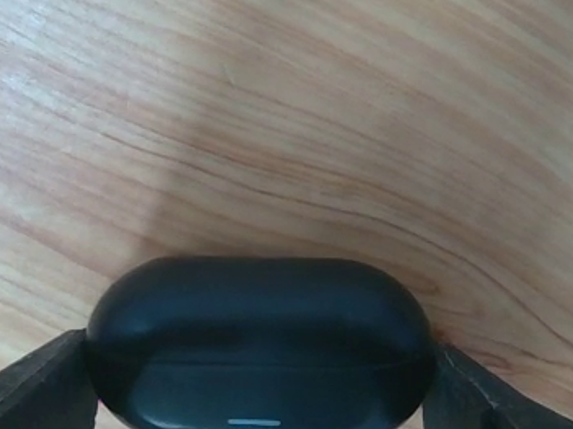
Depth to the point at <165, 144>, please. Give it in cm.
approx. 13.4 centimeters
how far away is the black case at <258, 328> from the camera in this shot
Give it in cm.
approx. 12.4 centimeters
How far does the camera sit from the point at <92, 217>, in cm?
approx. 14.0 centimeters
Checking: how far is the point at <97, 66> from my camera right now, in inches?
approx. 5.1 inches
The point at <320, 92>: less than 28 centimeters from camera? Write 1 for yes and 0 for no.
1
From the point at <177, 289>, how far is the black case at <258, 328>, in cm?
approx. 1.7 centimeters
